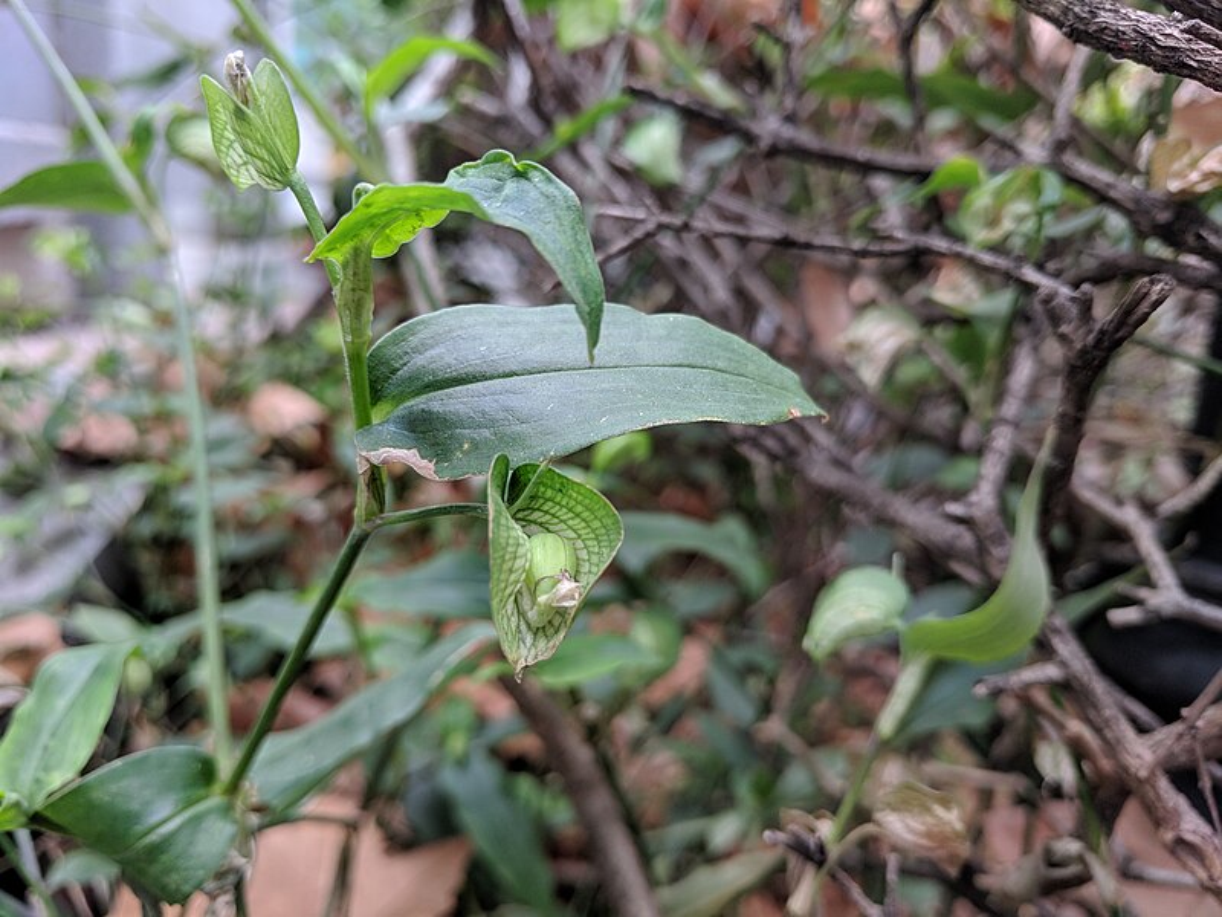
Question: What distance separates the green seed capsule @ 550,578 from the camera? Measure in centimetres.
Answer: The green seed capsule @ 550,578 sits about 11.6 cm away.

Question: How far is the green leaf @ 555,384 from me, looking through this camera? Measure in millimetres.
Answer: Estimated at 128 mm.

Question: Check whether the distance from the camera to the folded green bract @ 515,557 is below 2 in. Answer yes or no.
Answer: no

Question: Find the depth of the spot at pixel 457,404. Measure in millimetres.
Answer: The depth is 127 mm.

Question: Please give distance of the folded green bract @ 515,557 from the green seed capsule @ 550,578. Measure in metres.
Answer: 0.005 m

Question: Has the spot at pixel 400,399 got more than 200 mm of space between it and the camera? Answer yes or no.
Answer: no

